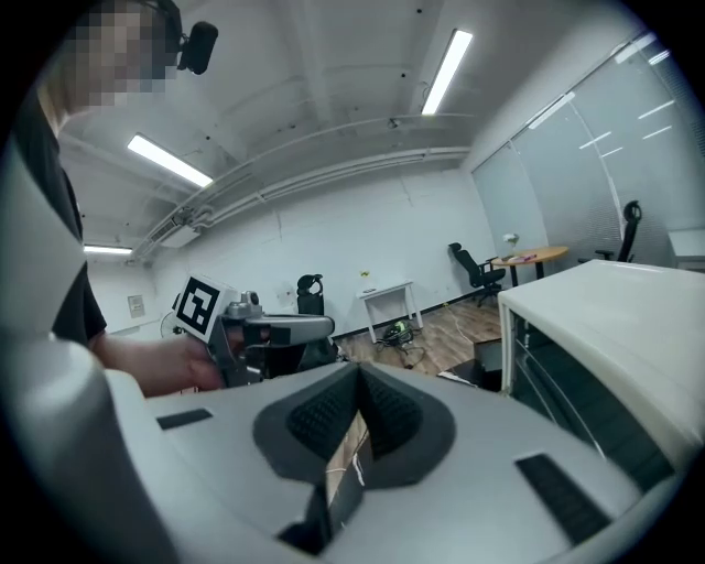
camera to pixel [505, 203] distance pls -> Approx. 2087 mm.
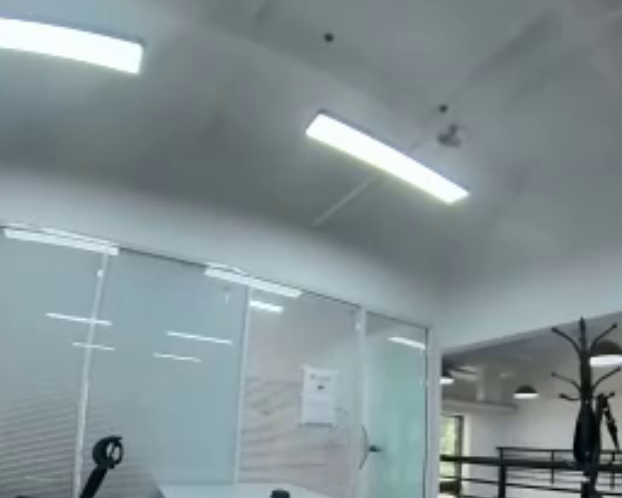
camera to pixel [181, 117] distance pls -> Approx. 3126 mm.
